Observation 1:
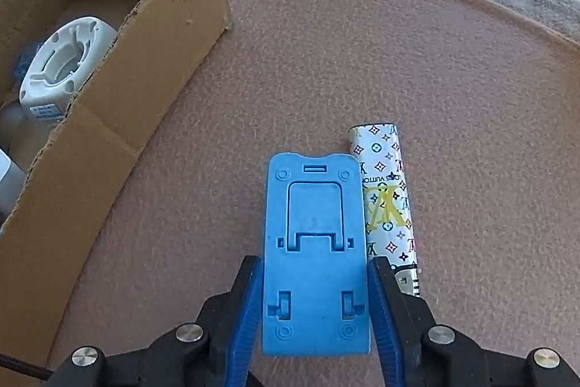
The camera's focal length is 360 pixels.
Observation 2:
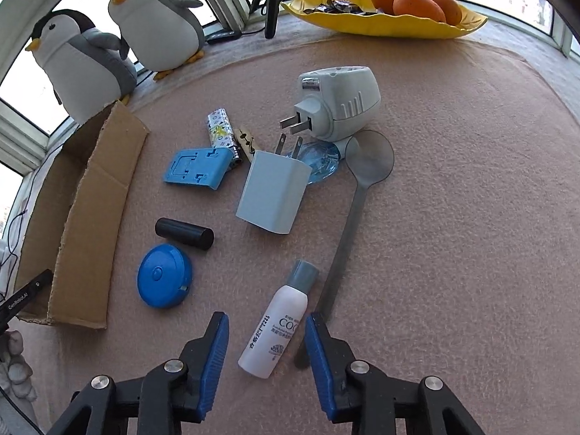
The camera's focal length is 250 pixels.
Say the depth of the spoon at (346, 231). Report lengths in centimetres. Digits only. 15.5
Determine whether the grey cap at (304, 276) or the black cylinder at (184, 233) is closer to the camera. grey cap
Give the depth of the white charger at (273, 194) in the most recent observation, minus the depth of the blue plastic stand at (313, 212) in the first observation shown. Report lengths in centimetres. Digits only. 2.2
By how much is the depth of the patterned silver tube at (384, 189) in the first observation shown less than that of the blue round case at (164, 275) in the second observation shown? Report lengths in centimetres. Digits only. 2.6
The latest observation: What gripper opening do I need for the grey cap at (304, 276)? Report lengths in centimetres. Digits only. 1.5
